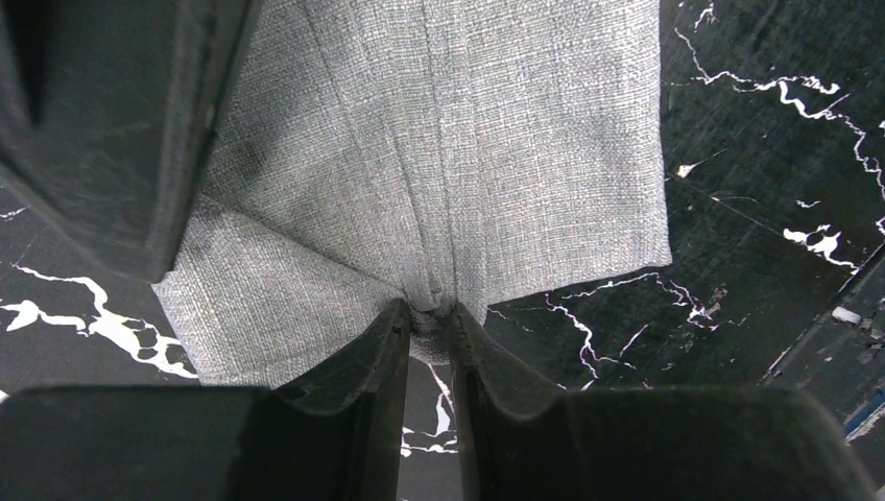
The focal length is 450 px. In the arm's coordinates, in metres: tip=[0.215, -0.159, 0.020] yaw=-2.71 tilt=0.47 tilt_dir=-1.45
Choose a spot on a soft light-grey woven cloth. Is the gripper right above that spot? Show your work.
Soft light-grey woven cloth: at (434, 174)
Where the gripper would land: (425, 301)
Gap right in the image ≈ 0.003 m
Gap up in the image ≈ 0.044 m
Image right, in the arm's axes = (cos(yaw), sin(yaw)) = (cos(-2.71), sin(-2.71)) = (-0.908, -0.418)
Image up, in the arm's axes = (-sin(yaw), cos(yaw)) = (0.418, -0.908)
Move = gap right × image right + gap up × image up = 0.003 × (-0.908, -0.418) + 0.044 × (0.418, -0.908) = (0.016, -0.041) m
New position = tip + move = (0.215, -0.159) + (0.016, -0.041) = (0.231, -0.200) m
Length of the move = √(0.016² + (-0.041)²) = 0.044 m
Lined up (within 0.02 m)? 0.044 ≥ 0.02, so no
